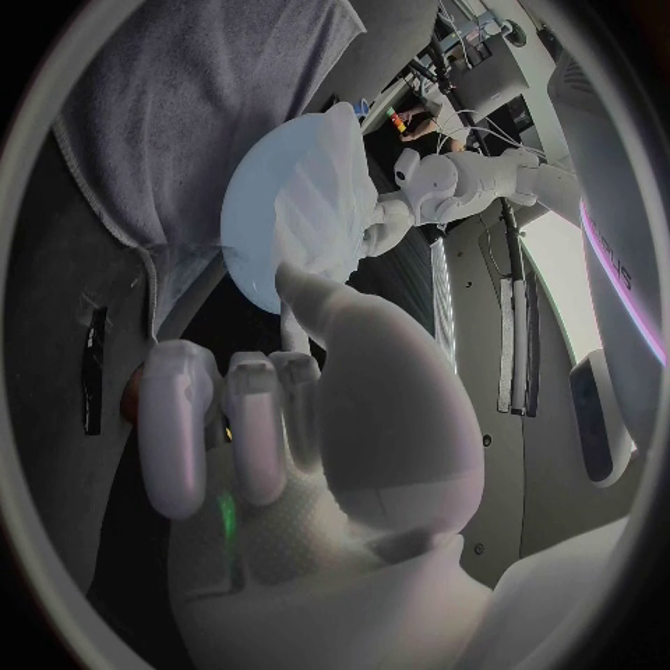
I want to know how far pixel 408,197 is from the camera. (Unit: m)
=> 0.288 m
Quick one: depth of pixel 452,257 in m?
=> 2.097 m
How far does the camera sit from pixel 170,292 in m?
=> 0.178 m
I'm trying to figure out if pixel 457,366 or pixel 219,161 is closer to the camera. Which?
=> Pixel 219,161
